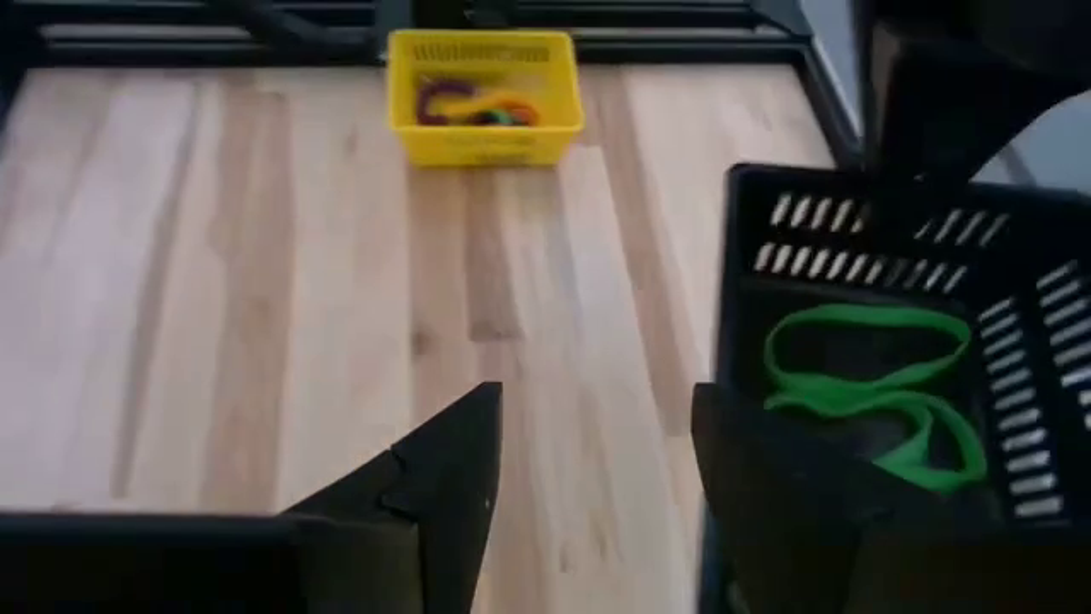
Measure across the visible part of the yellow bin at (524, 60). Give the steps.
True span ~ 15.1 cm
Edges: (389, 98), (578, 98)
Span in pixels = 578 - 389 = 189 px
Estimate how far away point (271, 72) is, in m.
0.502
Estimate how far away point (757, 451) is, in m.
0.077
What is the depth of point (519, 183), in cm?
47.7
